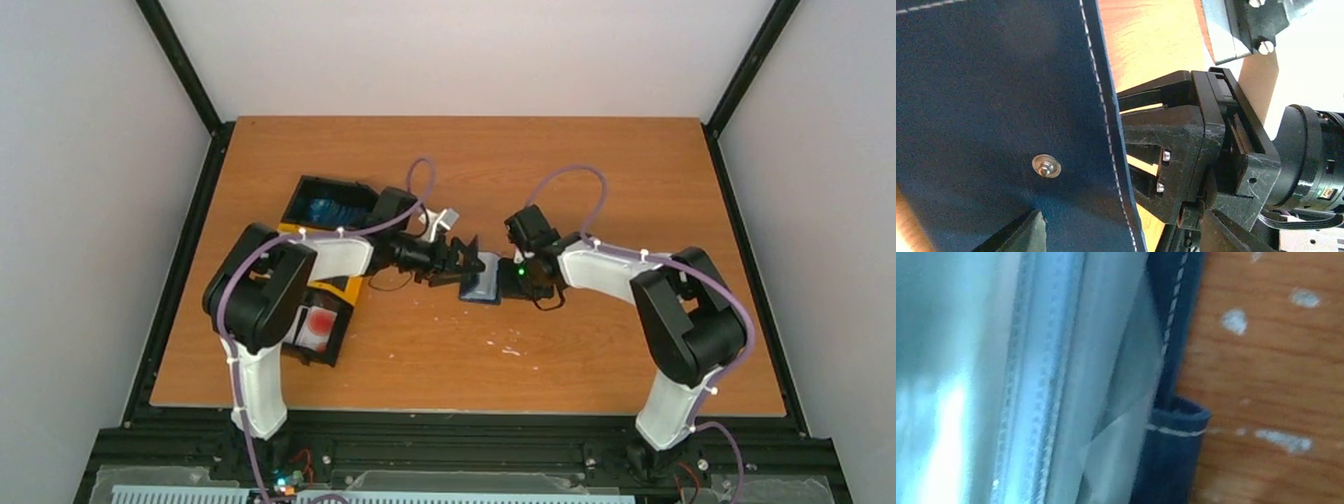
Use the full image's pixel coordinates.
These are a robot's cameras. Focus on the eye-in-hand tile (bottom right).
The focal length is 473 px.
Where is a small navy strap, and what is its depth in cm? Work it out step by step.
Location: (1176, 451)
Opposite edges: (1142, 456), (1194, 469)
Apparent size = sqrt((1194 - 1142)^2 + (469 - 456)^2) = 54 px
Physical size: about 1.1 cm
Depth = focal length * physical size / apparent size = 473 * 1.1 / 54 = 9.6 cm
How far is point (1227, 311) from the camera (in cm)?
9.1
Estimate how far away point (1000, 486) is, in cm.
8.5
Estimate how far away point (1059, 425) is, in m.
0.084
